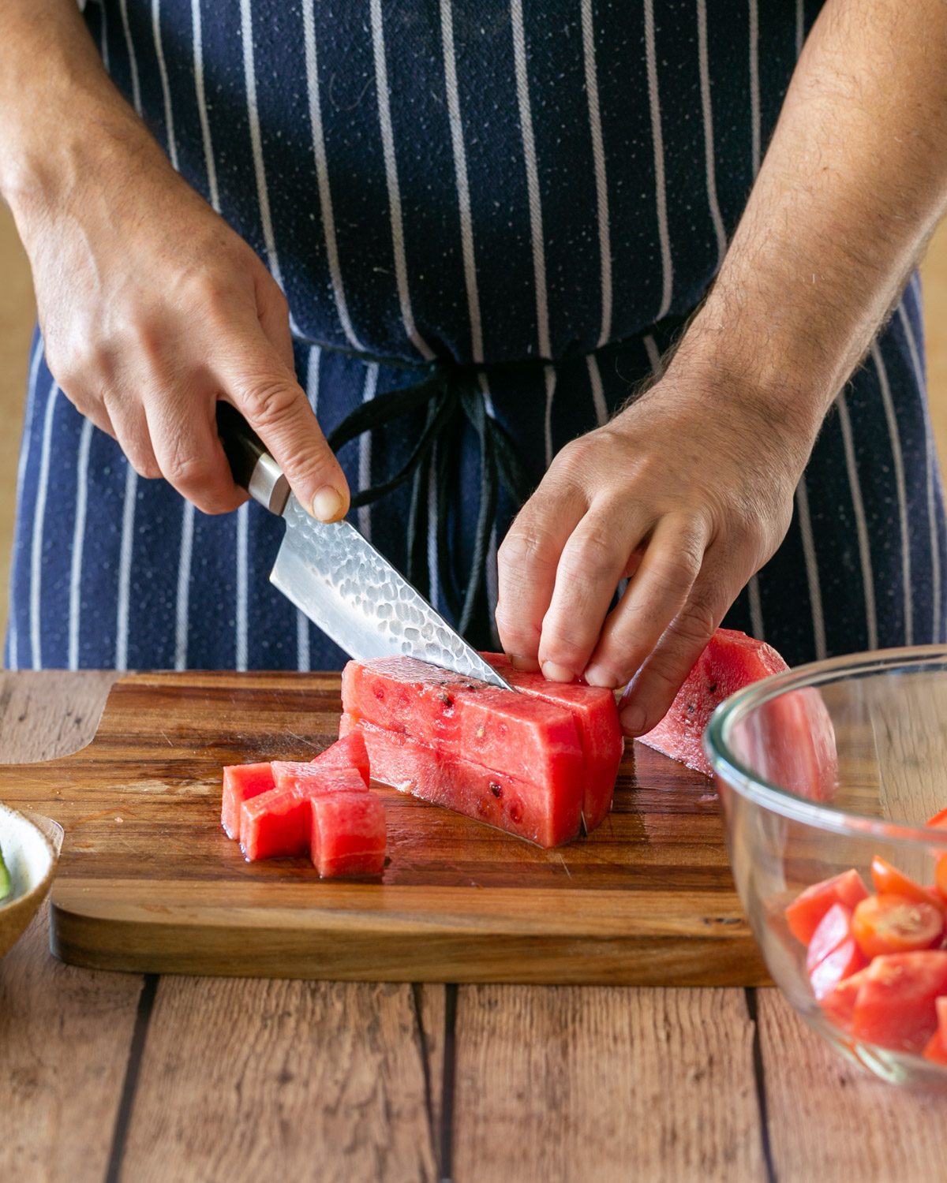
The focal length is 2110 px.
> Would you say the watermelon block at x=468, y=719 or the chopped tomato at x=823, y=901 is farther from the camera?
The watermelon block lies farther out.
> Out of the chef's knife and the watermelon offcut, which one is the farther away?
The chef's knife, it's more distant.
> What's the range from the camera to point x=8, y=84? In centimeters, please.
Its depth is about 96.1 cm.
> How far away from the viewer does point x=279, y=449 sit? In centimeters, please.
About 88.6 cm from the camera.
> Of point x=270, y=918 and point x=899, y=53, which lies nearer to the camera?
Point x=270, y=918, I think.
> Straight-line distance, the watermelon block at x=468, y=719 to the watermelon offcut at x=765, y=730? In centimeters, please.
That's roughly 15.5 cm.
